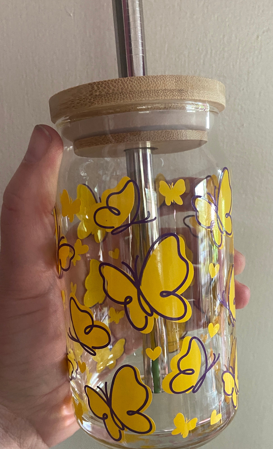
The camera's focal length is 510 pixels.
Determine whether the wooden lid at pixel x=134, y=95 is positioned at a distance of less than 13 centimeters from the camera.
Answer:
Nope.
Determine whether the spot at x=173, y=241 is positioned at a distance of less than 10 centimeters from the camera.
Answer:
Nope.
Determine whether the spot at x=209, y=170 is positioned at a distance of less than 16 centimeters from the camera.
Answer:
Nope.
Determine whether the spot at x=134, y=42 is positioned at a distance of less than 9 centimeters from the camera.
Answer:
Nope.
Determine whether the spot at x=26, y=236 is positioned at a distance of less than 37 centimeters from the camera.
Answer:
Yep.
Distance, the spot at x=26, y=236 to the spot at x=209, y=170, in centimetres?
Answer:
9.9 centimeters.
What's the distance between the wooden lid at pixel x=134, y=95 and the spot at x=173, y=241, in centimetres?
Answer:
6.2 centimeters.
